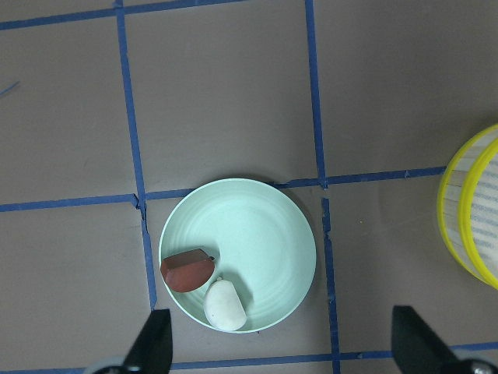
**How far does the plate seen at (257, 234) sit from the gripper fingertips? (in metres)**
0.318 metres

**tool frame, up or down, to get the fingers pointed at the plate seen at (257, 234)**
down

